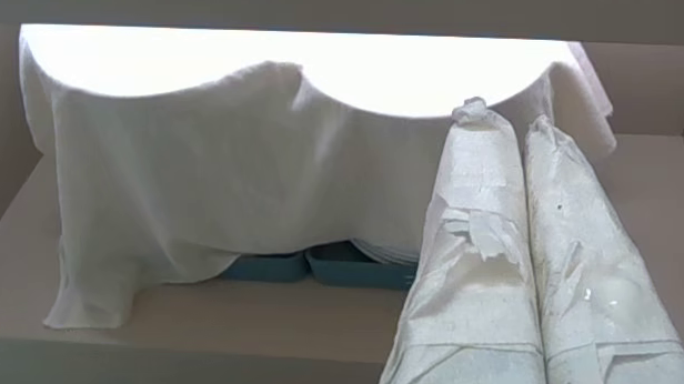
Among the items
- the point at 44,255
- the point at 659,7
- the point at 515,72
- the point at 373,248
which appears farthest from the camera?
the point at 44,255

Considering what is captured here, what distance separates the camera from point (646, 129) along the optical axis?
88.4 centimetres

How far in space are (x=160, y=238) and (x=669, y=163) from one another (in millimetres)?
598

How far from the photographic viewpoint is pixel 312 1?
41.5cm

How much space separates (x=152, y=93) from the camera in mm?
656

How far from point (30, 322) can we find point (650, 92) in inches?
29.58

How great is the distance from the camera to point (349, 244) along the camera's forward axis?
76.9cm

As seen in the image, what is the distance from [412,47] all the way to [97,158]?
31.0cm

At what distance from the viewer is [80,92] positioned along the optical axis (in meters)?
0.67

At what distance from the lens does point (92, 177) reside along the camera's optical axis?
0.72m

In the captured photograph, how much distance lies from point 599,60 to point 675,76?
0.09 m

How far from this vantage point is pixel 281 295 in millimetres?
790

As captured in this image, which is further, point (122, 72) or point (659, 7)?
point (122, 72)

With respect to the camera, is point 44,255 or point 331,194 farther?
point 44,255

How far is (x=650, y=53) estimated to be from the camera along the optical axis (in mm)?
805

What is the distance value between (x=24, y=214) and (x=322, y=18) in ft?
2.04

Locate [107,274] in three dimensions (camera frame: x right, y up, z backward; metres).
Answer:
(-0.237, -0.085, -0.788)

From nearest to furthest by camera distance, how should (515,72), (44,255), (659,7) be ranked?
(659,7)
(515,72)
(44,255)

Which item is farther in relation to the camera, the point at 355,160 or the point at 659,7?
the point at 355,160

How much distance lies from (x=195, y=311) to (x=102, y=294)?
9.5 cm

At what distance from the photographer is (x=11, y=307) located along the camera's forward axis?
32.72 inches

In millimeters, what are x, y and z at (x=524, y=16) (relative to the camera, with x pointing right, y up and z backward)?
(103, 99, -395)

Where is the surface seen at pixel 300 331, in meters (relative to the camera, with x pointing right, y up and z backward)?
(-0.040, -0.144, -0.761)
